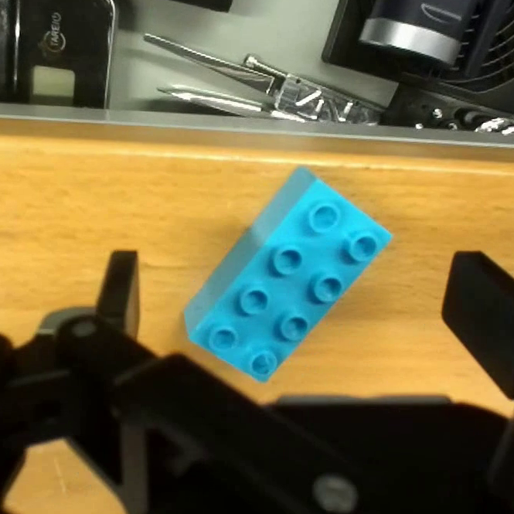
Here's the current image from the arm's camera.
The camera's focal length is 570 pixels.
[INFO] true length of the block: 7 cm
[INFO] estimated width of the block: 4 cm
